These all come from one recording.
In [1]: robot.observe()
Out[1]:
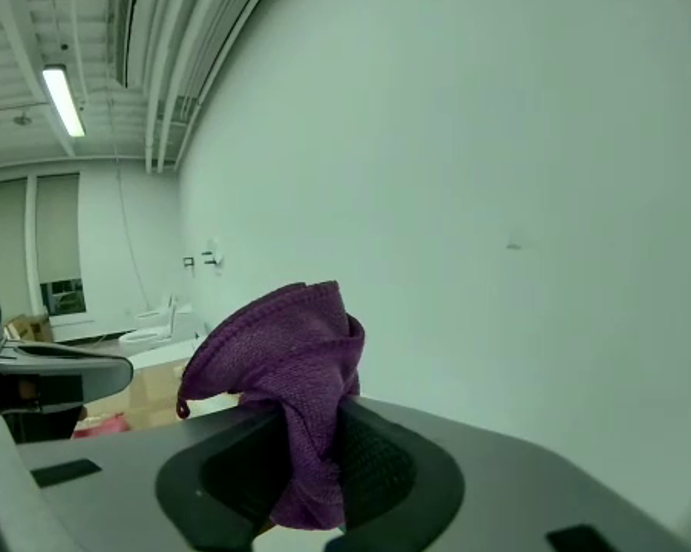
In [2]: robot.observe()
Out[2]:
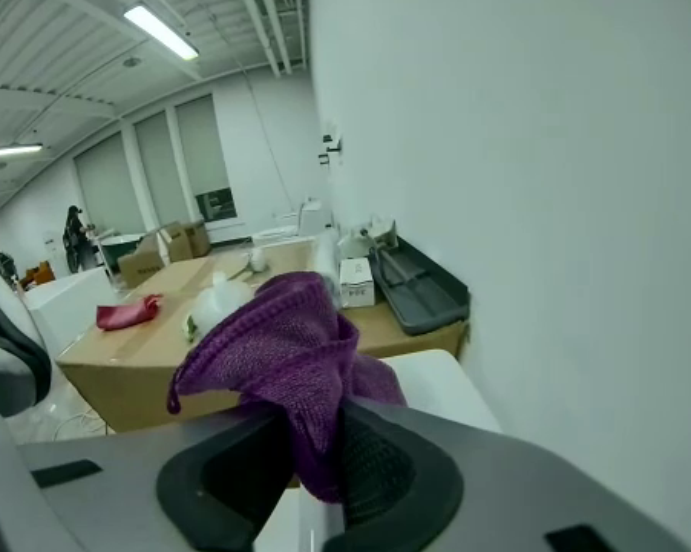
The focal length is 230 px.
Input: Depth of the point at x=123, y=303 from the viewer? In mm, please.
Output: The point at x=123, y=303 sits about 472mm away.
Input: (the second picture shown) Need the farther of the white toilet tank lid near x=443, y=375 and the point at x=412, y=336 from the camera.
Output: The point at x=412, y=336 lies farther out.
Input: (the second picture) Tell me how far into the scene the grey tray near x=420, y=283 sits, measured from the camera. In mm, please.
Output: It's about 421mm away.
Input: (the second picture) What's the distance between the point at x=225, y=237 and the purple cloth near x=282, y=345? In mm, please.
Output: My estimate is 3948mm.
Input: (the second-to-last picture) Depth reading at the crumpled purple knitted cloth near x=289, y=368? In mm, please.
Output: Somewhere near 89mm.
